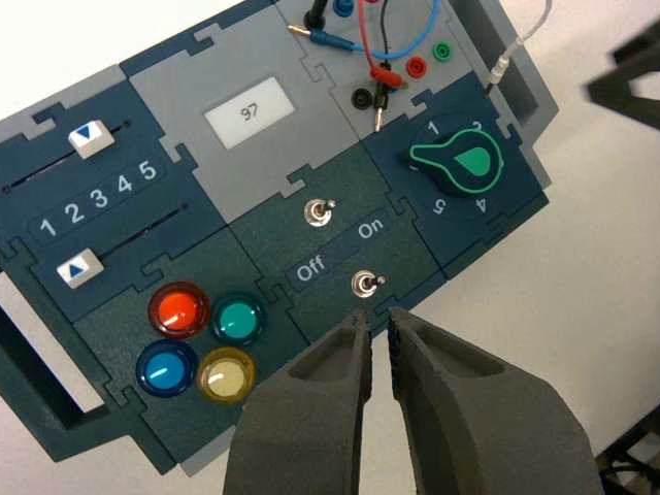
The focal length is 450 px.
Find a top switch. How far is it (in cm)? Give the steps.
Position in the image: (91, 138)
Edges: (74, 148), (107, 129)
Size in pixels = sqrt((107 - 74)^2 + (148 - 129)^2) = 38 px
Physical size ≈ 1.9 cm
Depth = focal length * physical size / size in pixels = 450 * 1.9 / 38 = 22.5 cm
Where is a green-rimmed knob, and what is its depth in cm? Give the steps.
Position in the image: (461, 162)
Edges: (429, 175), (501, 153)
Size in pixels = sqrt((501 - 429)^2 + (175 - 153)^2) = 75 px
Physical size ≈ 5.0 cm
Depth = focal length * physical size / size in pixels = 450 * 5.0 / 75 = 30.0 cm
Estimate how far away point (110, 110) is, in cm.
25.2
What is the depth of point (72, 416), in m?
0.253
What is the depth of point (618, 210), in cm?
44.0
